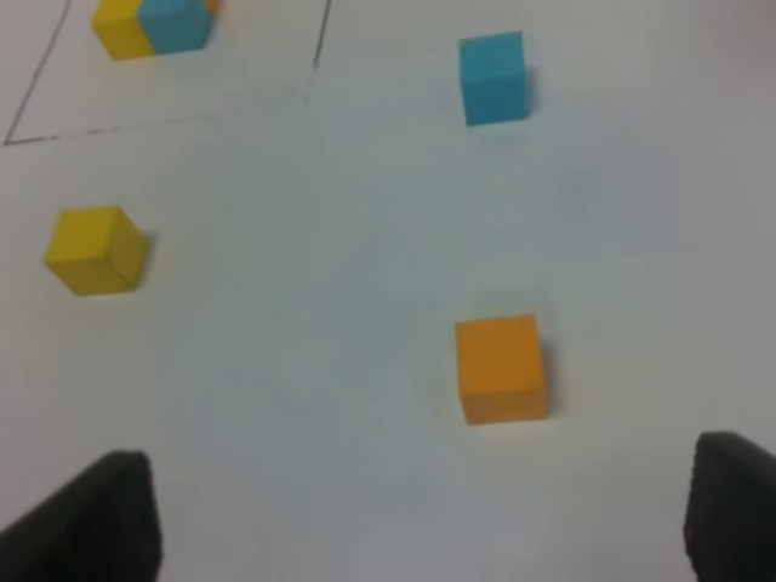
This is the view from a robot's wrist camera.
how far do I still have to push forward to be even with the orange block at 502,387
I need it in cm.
Close to 20.0cm.

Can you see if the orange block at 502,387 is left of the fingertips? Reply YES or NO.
NO

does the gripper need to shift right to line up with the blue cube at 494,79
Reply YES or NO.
YES

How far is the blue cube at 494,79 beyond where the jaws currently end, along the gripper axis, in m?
0.370m forward.

